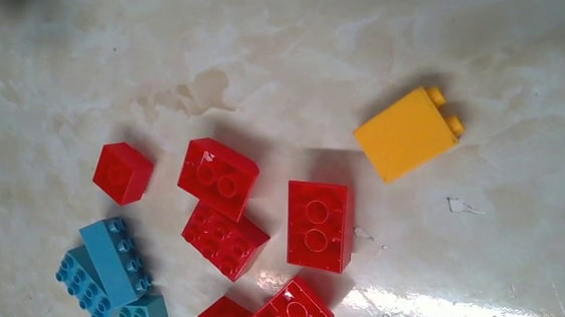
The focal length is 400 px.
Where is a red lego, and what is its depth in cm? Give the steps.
Location: (218, 175)
Edge pixels: (204, 200), (231, 149)
Size in the image = √((231 - 204)² + (200 - 149)²) = 58 px
Physical size ≈ 3.5 cm
Distance = focal length · physical size / size in the image = 400 · 3.5 / 58 = 24.1 cm
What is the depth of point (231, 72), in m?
0.238
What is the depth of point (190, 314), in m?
0.300
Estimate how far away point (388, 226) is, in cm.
21.5
